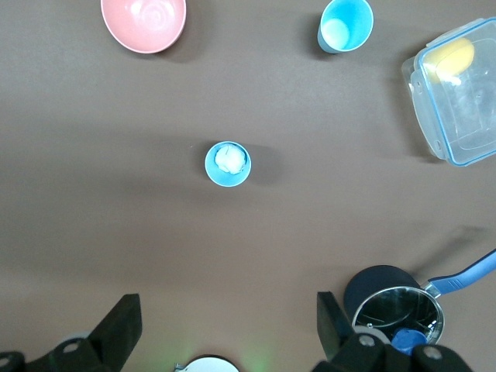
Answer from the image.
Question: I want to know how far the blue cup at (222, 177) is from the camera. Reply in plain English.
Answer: The blue cup at (222, 177) appears at a camera distance of 53.6 centimetres.

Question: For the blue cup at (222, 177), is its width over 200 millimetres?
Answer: nope

